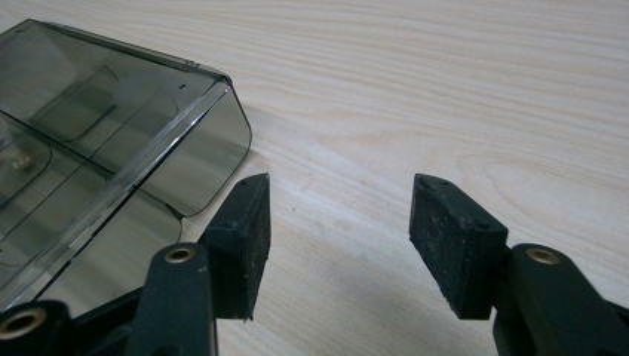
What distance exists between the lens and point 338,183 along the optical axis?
0.547 ft

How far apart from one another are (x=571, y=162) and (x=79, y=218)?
0.697 feet

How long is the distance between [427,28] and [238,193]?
20.0 cm

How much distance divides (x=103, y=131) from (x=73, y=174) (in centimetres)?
3.5

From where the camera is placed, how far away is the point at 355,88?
203 mm

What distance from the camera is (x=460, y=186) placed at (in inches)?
6.07

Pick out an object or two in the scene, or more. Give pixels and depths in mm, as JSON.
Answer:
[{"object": "box", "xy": [112, 126], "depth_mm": 217}]

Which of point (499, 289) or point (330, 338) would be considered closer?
point (499, 289)

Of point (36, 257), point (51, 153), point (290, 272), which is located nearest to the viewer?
point (36, 257)

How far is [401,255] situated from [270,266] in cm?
5.9

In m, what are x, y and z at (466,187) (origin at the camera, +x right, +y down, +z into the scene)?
(0.073, 0.005, 0.153)

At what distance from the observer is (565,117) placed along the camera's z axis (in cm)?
16.5

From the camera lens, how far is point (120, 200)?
124 millimetres

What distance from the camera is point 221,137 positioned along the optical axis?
0.524ft

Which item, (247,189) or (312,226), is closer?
(247,189)

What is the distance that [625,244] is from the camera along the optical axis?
0.421 ft

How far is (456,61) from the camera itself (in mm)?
201

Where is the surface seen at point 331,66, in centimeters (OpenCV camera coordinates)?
(1.2, -7.6, 21.8)
